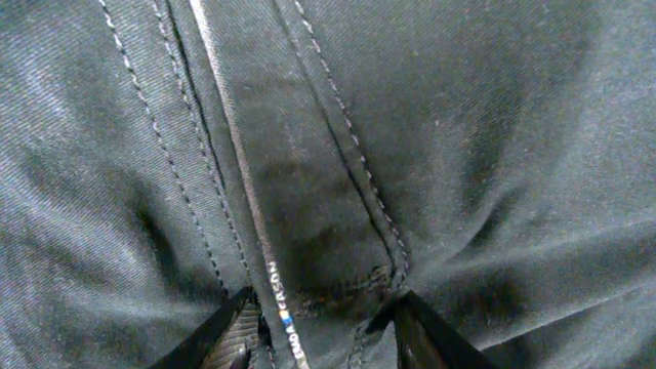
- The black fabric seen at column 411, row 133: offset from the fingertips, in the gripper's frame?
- Shift 1.0 in right, 1.7 in up and 1.0 in forward.
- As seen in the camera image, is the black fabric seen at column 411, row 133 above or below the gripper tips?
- In the camera image, the black fabric seen at column 411, row 133 is above the gripper tips.
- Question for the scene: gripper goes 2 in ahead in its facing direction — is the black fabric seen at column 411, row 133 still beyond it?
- no
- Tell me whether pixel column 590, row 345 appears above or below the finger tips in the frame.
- In the frame, pixel column 590, row 345 is below the finger tips.
